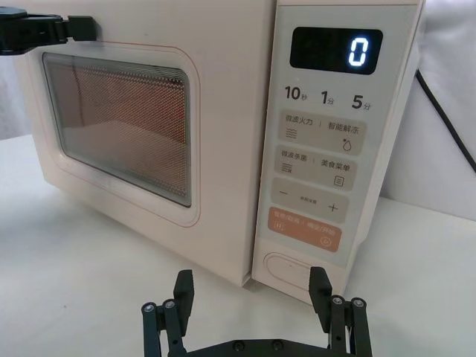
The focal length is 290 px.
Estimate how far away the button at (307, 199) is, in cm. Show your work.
True span ≈ 5.8 cm
Opposite edges: (271, 189), (346, 210)
Apparent span = √((346 - 271)² + (210 - 189)²) = 78 px
Distance = focal length · true span / apparent span = 290 · 5.8 / 78 = 21.6 cm
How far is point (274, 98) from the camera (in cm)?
20.6
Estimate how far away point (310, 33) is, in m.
0.179
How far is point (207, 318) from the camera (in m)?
0.259
